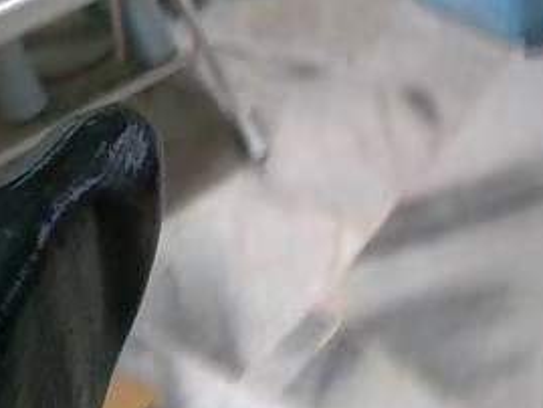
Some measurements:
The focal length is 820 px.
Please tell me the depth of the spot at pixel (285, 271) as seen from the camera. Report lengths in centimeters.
It's about 112.7 centimeters away.
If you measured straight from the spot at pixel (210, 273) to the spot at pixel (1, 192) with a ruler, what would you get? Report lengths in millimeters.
Straight line: 1073 millimeters.
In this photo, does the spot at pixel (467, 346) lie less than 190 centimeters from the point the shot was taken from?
yes
